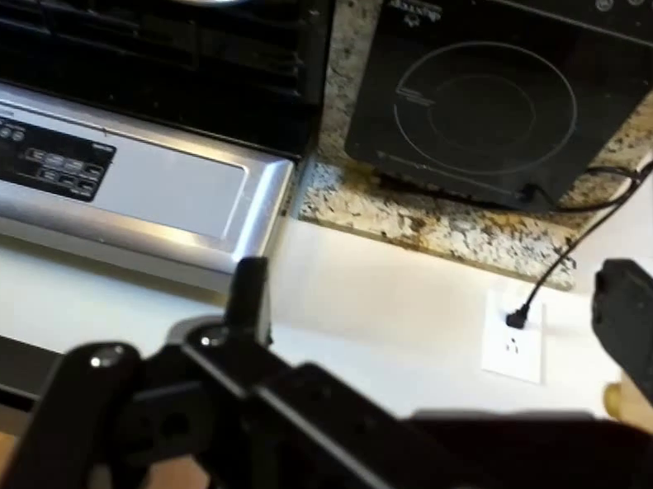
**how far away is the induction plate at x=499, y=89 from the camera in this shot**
About 674 millimetres.

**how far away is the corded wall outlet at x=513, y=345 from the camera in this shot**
About 846 millimetres.

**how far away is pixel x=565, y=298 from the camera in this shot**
About 893 millimetres.

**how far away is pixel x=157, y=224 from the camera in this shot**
About 723 millimetres.

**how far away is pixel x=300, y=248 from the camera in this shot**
About 893 millimetres.

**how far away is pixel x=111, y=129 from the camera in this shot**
About 776 millimetres.

